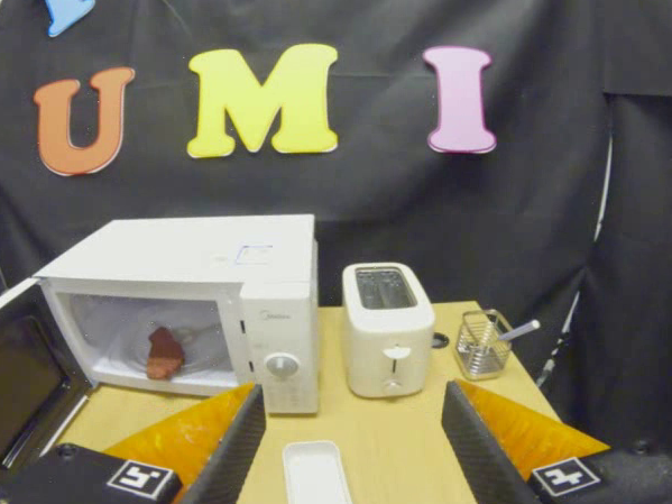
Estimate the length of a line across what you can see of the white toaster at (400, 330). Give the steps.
True size: about 12.5 cm
Endpoints: (344, 331), (433, 330)
Apparent size = sqrt((433 - 344)^2 + (331 - 330)^2) = 89 px
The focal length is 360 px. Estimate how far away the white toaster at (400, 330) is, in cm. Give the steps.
Distance from the camera = focal length * true size / apparent size = 360 * 12.5 / 89 = 50.6 cm
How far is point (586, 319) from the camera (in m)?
0.927
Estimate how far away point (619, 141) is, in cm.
71.8
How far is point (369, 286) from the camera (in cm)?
59.0
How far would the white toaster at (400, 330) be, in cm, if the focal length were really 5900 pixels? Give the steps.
Distance from the camera = focal length * true size / apparent size = 5900 * 12.5 / 89 = 828.7 cm
